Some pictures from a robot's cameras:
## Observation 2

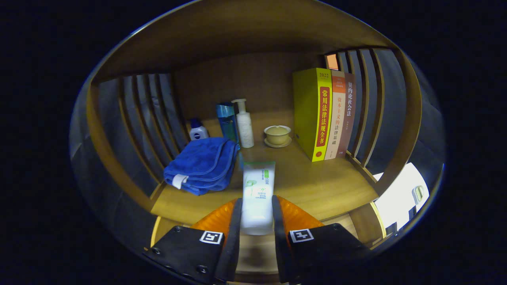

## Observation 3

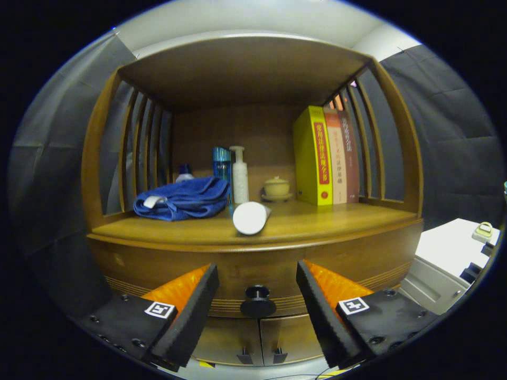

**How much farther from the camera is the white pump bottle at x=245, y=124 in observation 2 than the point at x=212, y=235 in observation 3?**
20.3 centimetres

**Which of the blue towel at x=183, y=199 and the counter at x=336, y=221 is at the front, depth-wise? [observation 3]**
The counter

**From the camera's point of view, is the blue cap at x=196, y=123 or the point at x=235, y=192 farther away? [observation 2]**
The blue cap at x=196, y=123

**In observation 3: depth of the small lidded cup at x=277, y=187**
46.7 centimetres

